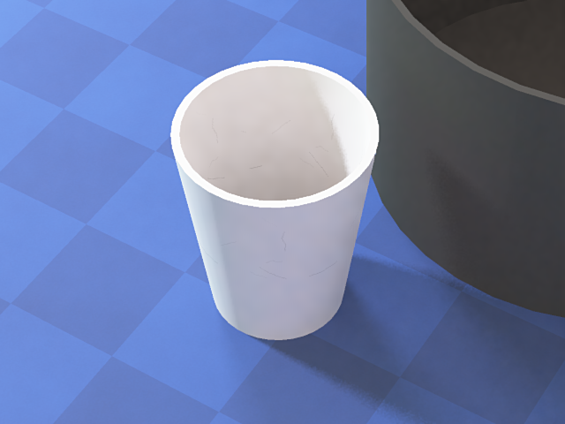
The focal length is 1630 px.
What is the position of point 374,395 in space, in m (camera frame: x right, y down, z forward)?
(0.035, 0.069, 0.614)

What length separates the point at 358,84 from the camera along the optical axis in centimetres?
72.9

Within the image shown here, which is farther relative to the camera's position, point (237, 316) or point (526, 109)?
point (237, 316)

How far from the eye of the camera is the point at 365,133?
1.944ft

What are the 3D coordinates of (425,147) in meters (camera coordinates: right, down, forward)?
(0.054, -0.024, 0.617)

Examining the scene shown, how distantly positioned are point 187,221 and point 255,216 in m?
0.11

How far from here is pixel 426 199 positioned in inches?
25.04

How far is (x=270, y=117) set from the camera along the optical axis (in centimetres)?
62.3

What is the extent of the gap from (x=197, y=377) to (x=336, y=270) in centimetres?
6.8

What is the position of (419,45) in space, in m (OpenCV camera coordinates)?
(0.049, -0.060, 0.584)

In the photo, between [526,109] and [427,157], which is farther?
[427,157]

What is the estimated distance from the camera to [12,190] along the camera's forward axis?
688 mm

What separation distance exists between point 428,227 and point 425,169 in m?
0.03

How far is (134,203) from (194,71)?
0.08m

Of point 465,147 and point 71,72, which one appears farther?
point 71,72

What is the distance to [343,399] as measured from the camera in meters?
0.61

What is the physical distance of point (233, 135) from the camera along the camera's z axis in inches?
24.52

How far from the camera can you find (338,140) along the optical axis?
0.62 meters

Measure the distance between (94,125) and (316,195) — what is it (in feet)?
0.59

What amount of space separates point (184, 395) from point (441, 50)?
6.39 inches

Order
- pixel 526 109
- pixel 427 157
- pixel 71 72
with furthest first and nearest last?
pixel 71 72
pixel 427 157
pixel 526 109

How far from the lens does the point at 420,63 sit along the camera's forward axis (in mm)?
590

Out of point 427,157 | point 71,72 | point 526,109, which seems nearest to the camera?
point 526,109
